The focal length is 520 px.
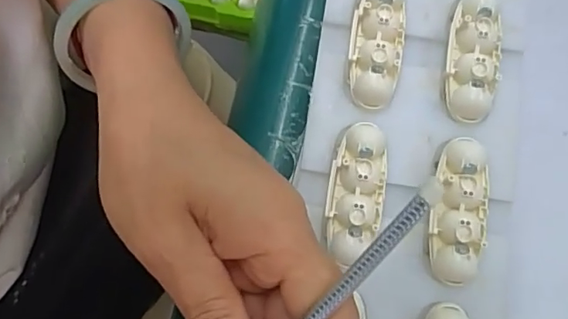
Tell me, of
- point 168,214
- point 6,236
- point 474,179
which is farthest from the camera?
point 6,236

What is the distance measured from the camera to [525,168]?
246 millimetres

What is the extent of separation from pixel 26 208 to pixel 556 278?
265 mm

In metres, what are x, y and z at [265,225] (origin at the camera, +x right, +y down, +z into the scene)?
(-0.006, 0.021, 0.164)

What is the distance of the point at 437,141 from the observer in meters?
0.24

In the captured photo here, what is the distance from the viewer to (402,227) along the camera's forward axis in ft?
0.51

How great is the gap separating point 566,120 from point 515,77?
0.04 metres

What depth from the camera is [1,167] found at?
0.24 meters

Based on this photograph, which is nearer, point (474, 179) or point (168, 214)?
point (168, 214)

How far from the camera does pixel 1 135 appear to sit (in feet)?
0.78

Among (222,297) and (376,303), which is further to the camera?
(376,303)

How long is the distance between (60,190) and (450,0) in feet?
0.76

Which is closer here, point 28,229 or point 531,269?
point 531,269

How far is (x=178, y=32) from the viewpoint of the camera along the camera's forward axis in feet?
0.81

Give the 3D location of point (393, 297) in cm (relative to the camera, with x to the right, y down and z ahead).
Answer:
(4.8, 6.1, 23.1)

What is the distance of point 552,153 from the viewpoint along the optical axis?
254mm

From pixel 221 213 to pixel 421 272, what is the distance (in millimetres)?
110

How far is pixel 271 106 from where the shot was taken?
0.27 metres

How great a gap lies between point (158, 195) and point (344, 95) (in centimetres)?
11.2

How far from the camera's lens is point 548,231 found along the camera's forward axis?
24.6 cm

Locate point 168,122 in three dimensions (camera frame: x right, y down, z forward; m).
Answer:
(-0.039, -0.013, 0.179)

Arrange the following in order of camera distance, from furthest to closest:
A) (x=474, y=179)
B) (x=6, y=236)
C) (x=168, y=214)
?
(x=6, y=236)
(x=474, y=179)
(x=168, y=214)

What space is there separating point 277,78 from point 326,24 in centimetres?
3.8
